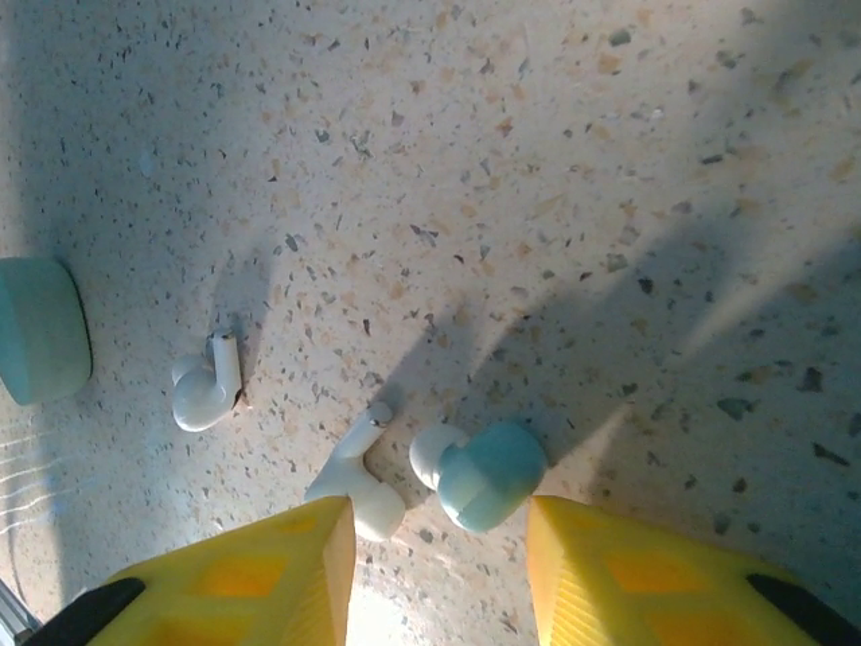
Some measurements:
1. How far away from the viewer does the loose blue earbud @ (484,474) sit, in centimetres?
8.9
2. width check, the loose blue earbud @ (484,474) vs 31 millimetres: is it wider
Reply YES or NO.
NO
